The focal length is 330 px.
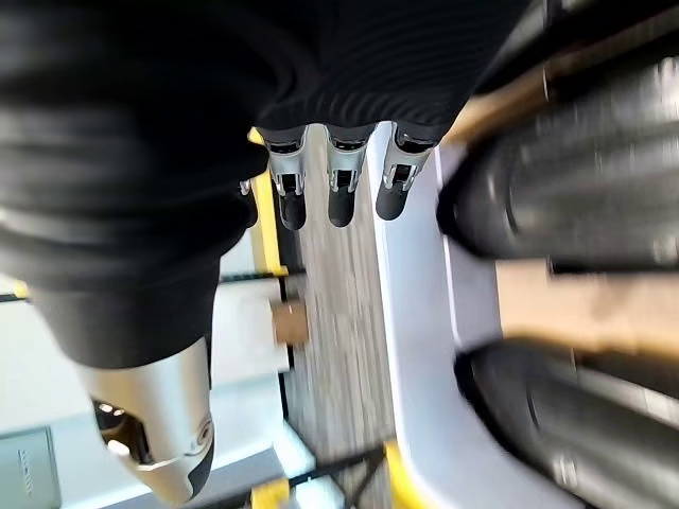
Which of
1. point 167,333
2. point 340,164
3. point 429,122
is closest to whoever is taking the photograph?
point 167,333

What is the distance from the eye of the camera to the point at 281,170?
151 millimetres

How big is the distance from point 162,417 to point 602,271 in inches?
12.17

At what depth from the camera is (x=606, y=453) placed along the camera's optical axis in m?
0.249

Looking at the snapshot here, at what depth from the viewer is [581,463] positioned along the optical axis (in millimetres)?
263

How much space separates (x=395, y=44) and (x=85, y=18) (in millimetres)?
50

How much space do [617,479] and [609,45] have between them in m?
0.313

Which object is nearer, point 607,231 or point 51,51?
point 51,51

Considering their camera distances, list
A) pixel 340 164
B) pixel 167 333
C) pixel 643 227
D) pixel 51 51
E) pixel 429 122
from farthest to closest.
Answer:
pixel 643 227 → pixel 340 164 → pixel 429 122 → pixel 167 333 → pixel 51 51

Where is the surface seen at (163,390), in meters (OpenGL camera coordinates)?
(-0.036, -0.027, -0.076)

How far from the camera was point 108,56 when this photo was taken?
4.3cm

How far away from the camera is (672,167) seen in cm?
21.0

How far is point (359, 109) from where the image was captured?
0.084 meters

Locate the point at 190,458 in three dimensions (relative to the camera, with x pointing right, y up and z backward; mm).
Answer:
(-35, -49, -88)

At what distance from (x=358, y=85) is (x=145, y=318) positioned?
6.6 centimetres

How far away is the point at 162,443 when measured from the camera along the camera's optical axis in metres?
0.082

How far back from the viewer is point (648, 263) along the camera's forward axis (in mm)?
225

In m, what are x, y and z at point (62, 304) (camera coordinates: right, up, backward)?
(-0.048, -0.006, -0.061)

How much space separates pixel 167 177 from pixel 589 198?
305 millimetres

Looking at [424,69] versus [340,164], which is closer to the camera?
[424,69]

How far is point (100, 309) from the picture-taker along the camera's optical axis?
0.203 ft

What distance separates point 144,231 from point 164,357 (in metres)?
0.030

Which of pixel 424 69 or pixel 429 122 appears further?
pixel 429 122
